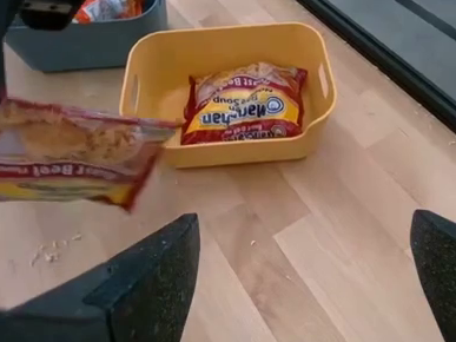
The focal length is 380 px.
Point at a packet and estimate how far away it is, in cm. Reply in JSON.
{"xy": [244, 105], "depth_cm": 39.3}
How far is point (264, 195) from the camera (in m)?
0.394
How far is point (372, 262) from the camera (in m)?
0.351
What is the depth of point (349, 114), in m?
0.453
